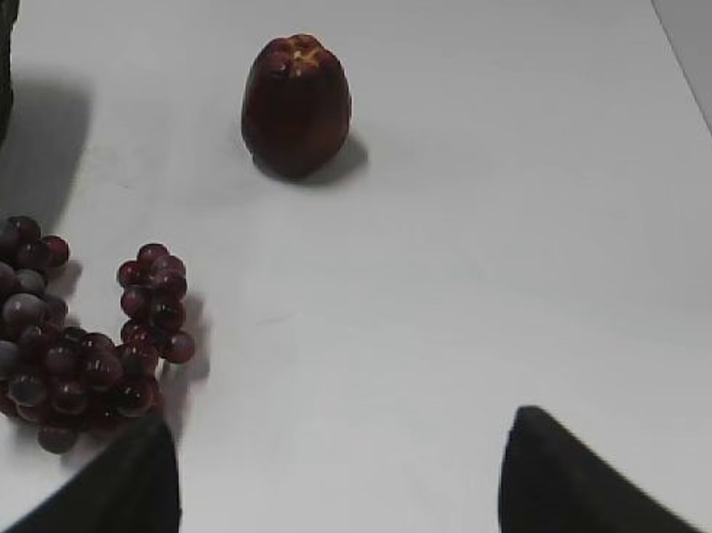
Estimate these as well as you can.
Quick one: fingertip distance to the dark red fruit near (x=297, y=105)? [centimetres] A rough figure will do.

Looks like 39 centimetres.

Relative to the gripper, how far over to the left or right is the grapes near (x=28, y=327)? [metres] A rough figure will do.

Maybe 0.16 metres to the left.

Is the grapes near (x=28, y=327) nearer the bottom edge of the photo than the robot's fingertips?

No.

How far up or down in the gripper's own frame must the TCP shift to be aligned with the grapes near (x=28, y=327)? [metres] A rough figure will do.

The gripper should go 0.08 metres down.

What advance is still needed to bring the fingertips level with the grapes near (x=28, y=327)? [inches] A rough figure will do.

Roughly 9 inches.

